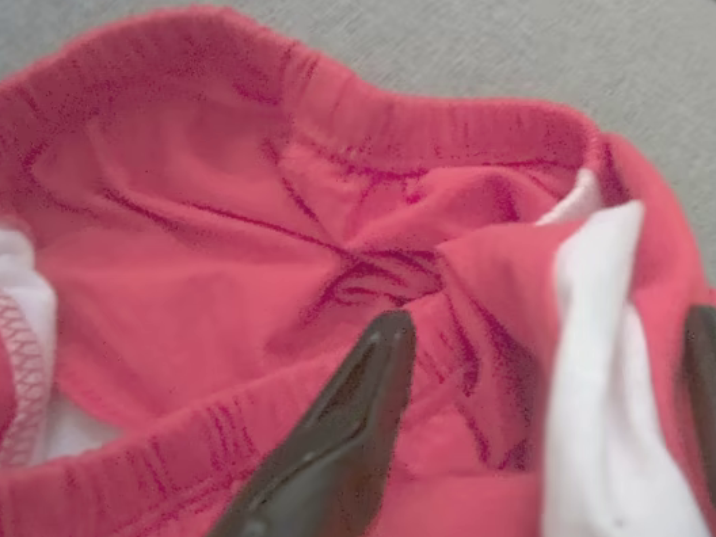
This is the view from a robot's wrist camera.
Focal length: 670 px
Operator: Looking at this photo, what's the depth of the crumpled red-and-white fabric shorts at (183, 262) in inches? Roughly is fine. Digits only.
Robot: 6
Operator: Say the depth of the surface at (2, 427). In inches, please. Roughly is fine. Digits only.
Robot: 5
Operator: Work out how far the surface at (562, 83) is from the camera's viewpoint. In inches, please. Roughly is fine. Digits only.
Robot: 8
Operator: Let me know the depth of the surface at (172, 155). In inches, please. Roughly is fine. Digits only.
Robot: 6
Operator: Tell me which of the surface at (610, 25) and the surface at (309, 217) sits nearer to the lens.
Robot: surface at (309, 217)
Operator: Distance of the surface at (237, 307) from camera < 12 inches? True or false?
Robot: true
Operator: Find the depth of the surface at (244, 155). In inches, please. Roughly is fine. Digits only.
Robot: 6
